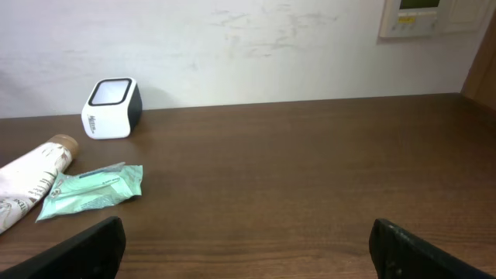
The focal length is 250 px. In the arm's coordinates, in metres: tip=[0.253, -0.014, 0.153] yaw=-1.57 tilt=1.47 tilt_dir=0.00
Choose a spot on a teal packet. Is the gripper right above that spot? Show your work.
Teal packet: at (94, 190)
Going straight down, the gripper lands: below the picture
Offset right in the picture: about -0.208 m
Offset up in the picture: about 0.183 m
Picture right, in the arm's axes = (cos(yaw), sin(yaw)) = (cos(-1.57), sin(-1.57)) = (0.001, -1.000)
Picture up, in the arm's axes = (-sin(yaw), cos(yaw)) = (1.000, 0.001)
Move = offset right * picture right + offset up * picture up = -0.208 * (0.001, -1.000) + 0.183 * (1.000, 0.001) = (0.183, 0.208) m
New position = tip + move = (0.253, -0.014) + (0.183, 0.208) = (0.436, 0.194) m
Length of the move = sqrt(0.183^2 + 0.208^2) = 0.277 m
Lined up (within 0.02 m)? 0.277 >= 0.02, so no
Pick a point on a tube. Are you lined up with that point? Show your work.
Tube: at (28, 175)
Going straight down, the gripper lands: below the picture
Offset right in the picture: about -0.311 m
Offset up in the picture: about 0.206 m
Picture right, in the arm's axes = (cos(yaw), sin(yaw)) = (cos(-1.57), sin(-1.57)) = (0.001, -1.000)
Picture up, in the arm's axes = (-sin(yaw), cos(yaw)) = (1.000, 0.001)
Move = offset right * picture right + offset up * picture up = -0.311 * (0.001, -1.000) + 0.206 * (1.000, 0.001) = (0.206, 0.311) m
New position = tip + move = (0.253, -0.014) + (0.206, 0.311) = (0.459, 0.297) m
Length of the move = sqrt(0.206^2 + 0.311^2) = 0.373 m
Lined up (within 0.02 m)? 0.373 >= 0.02, so no
